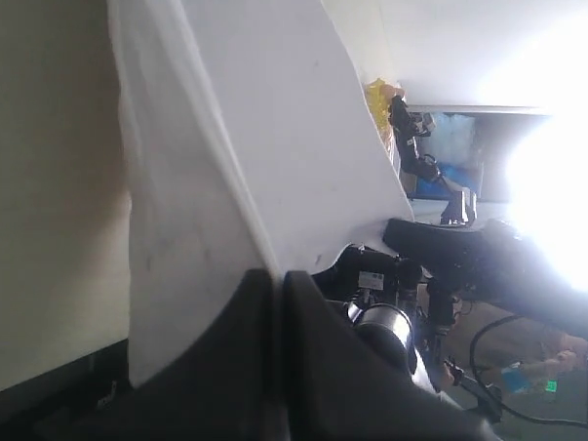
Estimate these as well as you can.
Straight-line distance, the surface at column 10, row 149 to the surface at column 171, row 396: 0.21m.
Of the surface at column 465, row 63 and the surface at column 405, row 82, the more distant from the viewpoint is the surface at column 405, row 82.
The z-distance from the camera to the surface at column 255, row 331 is 0.08m.
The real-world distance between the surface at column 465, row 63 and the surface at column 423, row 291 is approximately 0.99m.
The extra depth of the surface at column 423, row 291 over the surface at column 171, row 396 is 1.09m.
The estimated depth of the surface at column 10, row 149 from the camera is 0.23m.
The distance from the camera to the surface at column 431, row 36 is 1.54m.
